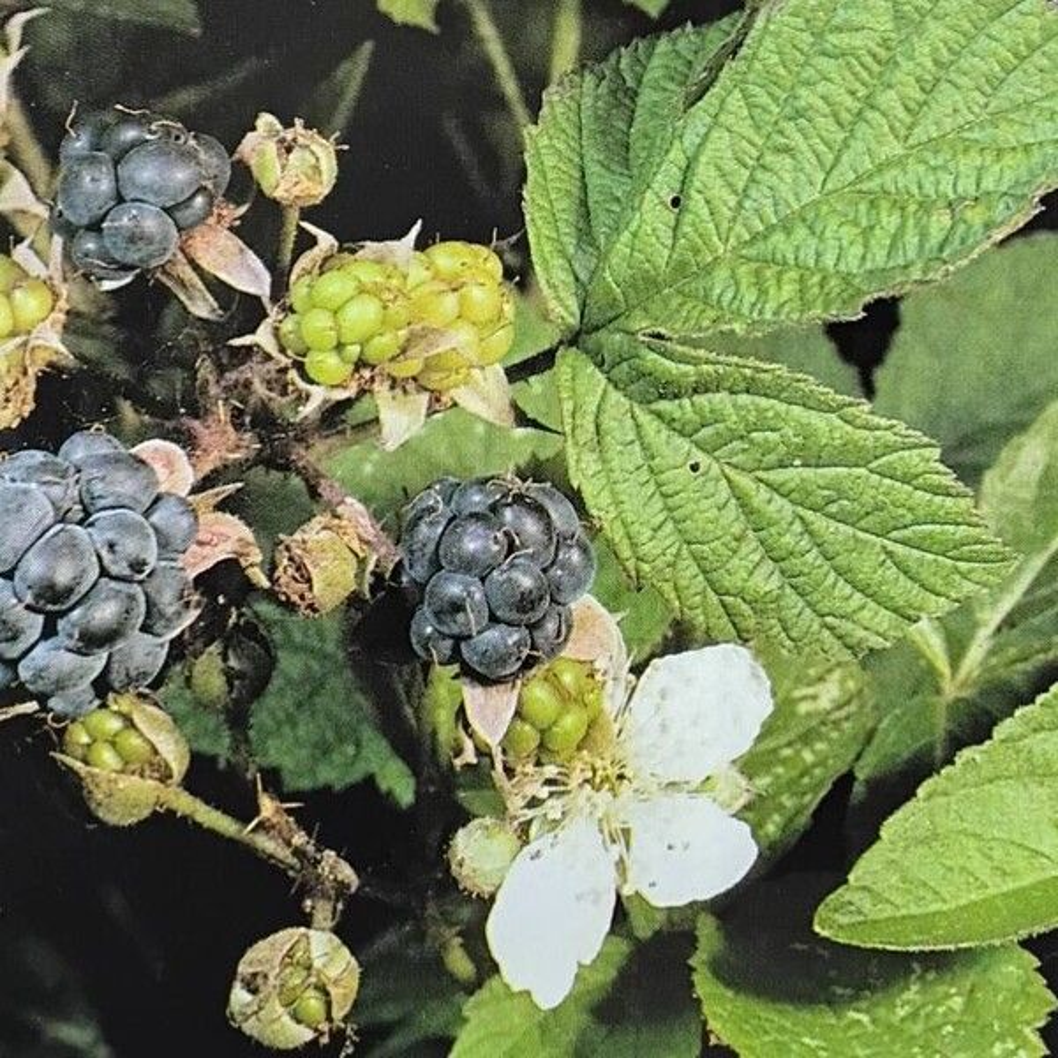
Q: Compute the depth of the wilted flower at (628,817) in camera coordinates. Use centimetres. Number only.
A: 26.3
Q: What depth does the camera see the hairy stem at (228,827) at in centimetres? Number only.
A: 25.9
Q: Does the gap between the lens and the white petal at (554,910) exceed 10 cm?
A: yep
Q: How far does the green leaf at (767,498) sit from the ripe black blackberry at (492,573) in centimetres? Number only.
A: 2.8
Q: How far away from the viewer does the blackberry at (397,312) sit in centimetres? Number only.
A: 23.9
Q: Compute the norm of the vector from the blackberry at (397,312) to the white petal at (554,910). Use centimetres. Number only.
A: 5.4
